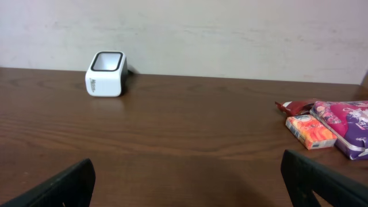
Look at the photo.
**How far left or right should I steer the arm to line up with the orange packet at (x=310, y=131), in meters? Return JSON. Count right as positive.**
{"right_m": 0.24}

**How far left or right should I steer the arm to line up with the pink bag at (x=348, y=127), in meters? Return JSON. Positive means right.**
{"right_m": 0.29}

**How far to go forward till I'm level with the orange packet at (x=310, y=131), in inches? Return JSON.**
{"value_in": 9}

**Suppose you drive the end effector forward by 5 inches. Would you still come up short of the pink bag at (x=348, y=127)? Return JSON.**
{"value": true}

